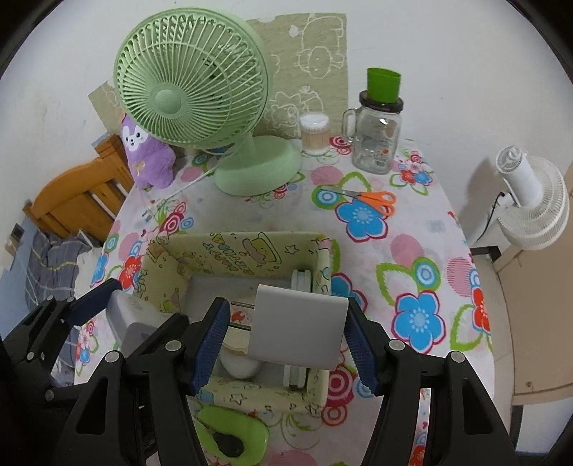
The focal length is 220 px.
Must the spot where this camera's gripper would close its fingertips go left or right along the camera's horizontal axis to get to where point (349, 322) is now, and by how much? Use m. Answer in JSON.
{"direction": "right", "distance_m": 0.030}

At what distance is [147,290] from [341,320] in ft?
0.683

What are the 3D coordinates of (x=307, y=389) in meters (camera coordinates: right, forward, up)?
(0.019, 0.155, -0.120)

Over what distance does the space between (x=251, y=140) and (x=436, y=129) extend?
443 mm

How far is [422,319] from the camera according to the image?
0.226 m

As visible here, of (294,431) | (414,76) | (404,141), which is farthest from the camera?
(404,141)

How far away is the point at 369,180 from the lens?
0.358 meters

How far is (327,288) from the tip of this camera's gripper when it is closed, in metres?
0.053

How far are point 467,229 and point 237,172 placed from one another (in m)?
0.946

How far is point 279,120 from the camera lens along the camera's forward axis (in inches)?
16.75

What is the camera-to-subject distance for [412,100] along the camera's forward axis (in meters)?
0.344

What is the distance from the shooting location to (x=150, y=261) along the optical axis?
21.5cm

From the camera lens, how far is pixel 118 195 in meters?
0.562

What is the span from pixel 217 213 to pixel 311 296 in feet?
0.995

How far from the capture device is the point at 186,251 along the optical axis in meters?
0.231

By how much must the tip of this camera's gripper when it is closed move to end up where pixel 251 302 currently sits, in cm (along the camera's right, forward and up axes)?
(-4.2, 13.4, -3.3)

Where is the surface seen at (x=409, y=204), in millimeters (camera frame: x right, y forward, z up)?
(206, 319, 68)

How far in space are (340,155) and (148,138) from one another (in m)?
0.394

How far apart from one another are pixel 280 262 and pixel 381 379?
0.179 metres

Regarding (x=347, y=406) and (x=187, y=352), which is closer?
(x=187, y=352)

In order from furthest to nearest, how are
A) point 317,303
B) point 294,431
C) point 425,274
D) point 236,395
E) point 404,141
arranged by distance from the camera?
point 404,141
point 425,274
point 294,431
point 236,395
point 317,303

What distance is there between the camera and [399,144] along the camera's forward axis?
407mm

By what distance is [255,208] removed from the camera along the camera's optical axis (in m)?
0.357

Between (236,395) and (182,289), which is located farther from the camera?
(182,289)

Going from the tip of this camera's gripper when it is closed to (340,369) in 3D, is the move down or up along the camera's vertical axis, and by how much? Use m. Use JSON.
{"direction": "down", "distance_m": 0.103}

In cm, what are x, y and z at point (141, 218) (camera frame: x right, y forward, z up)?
(-30.3, 39.5, 5.7)

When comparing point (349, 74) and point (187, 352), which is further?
point (349, 74)
